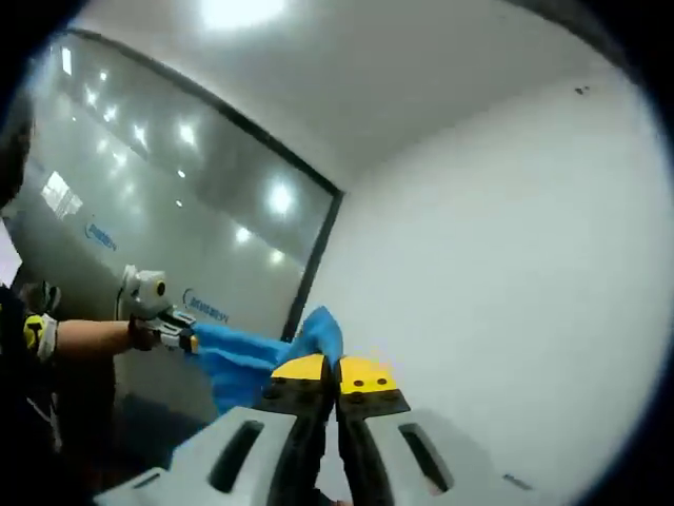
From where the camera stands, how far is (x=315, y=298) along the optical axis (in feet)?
3.752

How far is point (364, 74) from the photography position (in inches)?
33.31

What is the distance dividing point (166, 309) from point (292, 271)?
945 millimetres

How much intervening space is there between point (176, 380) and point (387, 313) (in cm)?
100.0

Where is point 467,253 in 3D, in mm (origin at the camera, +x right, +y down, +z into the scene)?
(412, 6, 609)

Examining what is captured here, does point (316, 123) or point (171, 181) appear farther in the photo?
point (316, 123)

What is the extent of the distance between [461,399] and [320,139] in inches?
55.75

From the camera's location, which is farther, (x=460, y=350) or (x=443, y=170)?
(x=443, y=170)

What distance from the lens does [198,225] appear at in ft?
3.062

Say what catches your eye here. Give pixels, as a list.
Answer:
- cloth (253, 358)

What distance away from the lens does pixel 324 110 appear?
107.2 centimetres

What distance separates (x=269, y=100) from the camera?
104.3 centimetres

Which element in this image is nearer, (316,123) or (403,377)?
(403,377)

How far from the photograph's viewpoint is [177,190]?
87.4 cm

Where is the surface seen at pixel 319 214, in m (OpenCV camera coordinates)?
(-0.101, -0.241, 1.432)

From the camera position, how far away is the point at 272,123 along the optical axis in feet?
3.878

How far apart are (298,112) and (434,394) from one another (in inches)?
56.29

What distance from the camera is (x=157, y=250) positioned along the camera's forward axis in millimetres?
783
